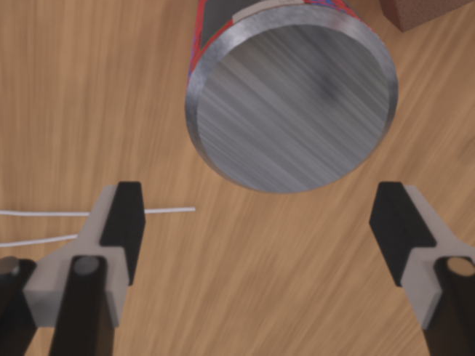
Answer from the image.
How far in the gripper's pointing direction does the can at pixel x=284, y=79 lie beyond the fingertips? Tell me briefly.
0.031m.
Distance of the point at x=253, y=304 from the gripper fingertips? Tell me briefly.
Estimated at 0.291m.
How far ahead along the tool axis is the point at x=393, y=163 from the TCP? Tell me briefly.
Approximately 0.156m.
